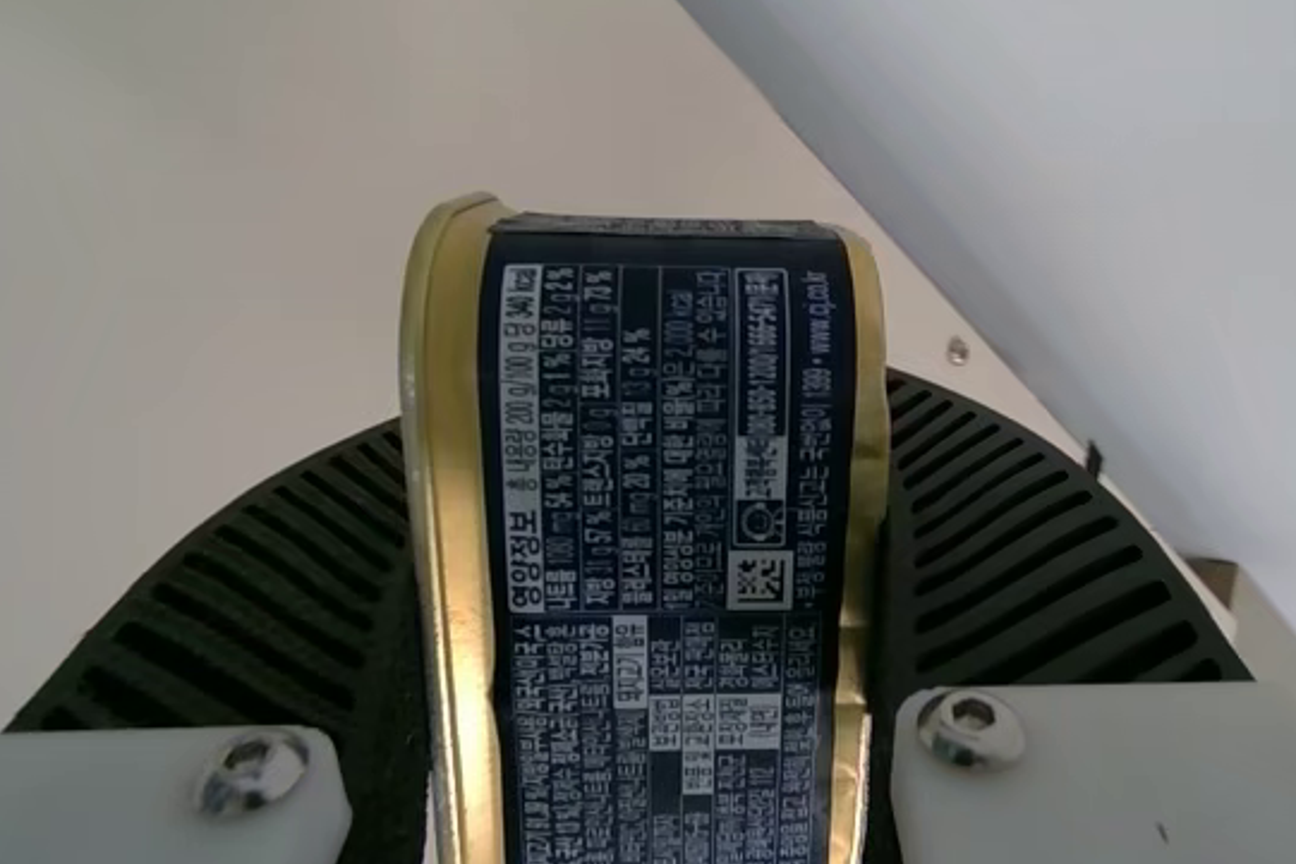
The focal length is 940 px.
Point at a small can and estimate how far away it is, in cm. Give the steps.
Location: (648, 412)
Edges: (421, 581), (870, 558)
Size in pixels = √((870 − 421)² + (581 − 558)²) = 450 px
Real size ≈ 4.7 cm
Distance from the camera = focal length × real size / size in pixels = 940 × 4.7 / 450 = 9.8 cm
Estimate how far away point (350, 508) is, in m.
0.102
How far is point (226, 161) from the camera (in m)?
0.249
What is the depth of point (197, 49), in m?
0.244
